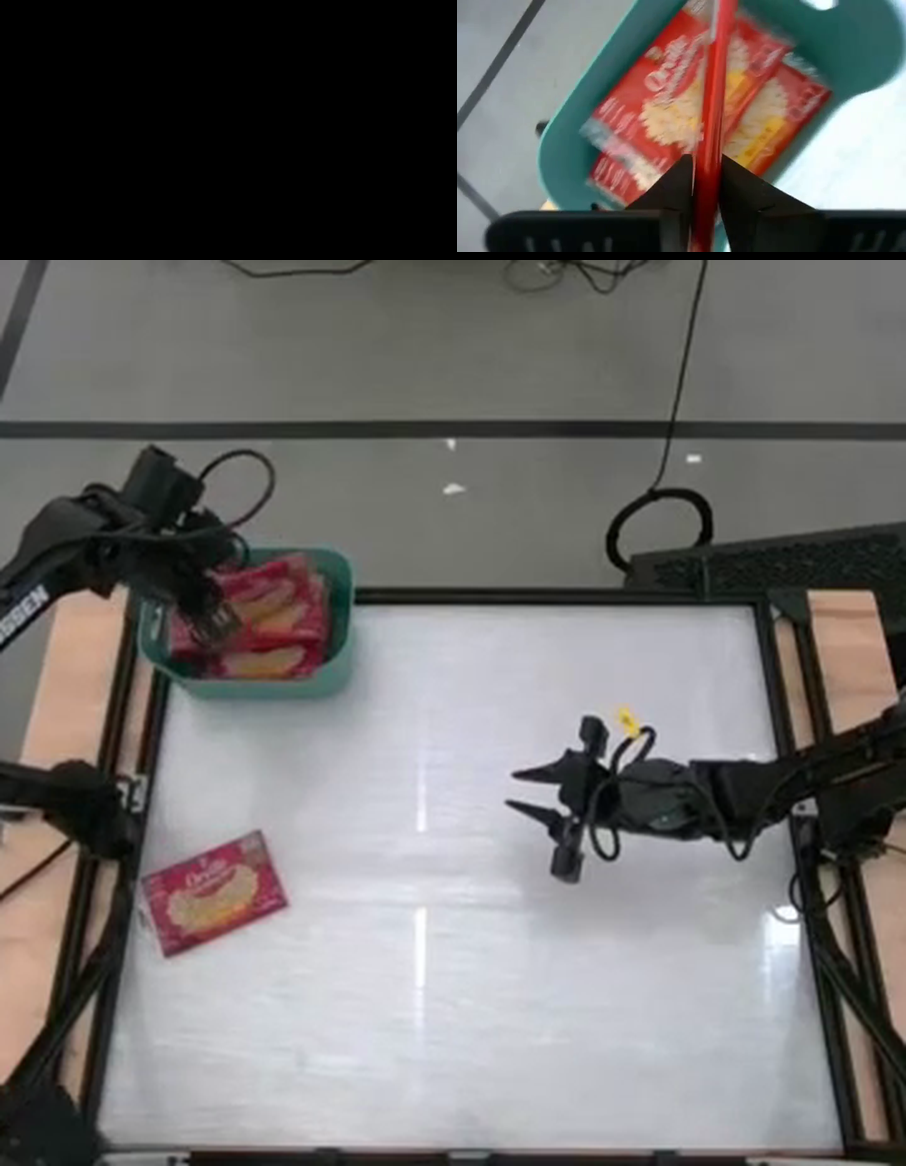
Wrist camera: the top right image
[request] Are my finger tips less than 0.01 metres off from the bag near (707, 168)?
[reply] No.
